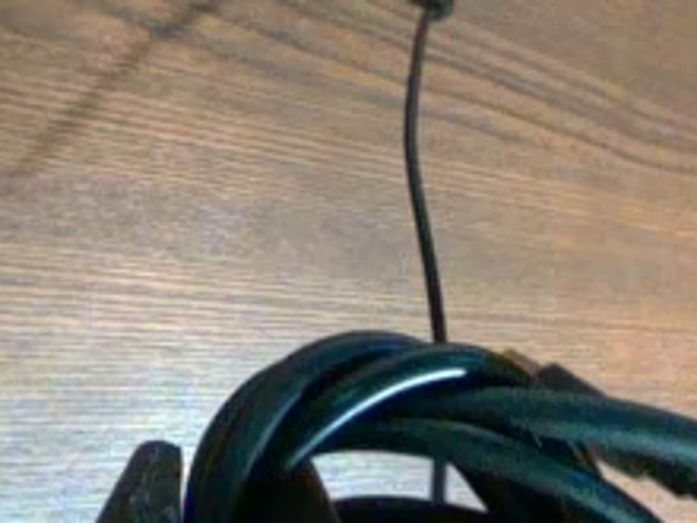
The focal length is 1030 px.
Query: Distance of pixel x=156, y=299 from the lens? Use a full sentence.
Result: Measured from the camera, pixel x=156, y=299 is 28.9 centimetres away.
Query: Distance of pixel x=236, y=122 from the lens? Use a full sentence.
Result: Measured from the camera, pixel x=236, y=122 is 30.1 centimetres away.
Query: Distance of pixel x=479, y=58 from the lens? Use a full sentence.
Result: Measured from the camera, pixel x=479, y=58 is 37.4 centimetres away.
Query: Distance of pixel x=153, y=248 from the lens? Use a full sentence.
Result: Measured from the camera, pixel x=153, y=248 is 28.7 centimetres away.
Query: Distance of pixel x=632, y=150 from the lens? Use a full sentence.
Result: Measured from the camera, pixel x=632, y=150 is 45.2 centimetres away.
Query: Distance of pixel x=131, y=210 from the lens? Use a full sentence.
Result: Measured from the camera, pixel x=131, y=210 is 28.0 centimetres away.
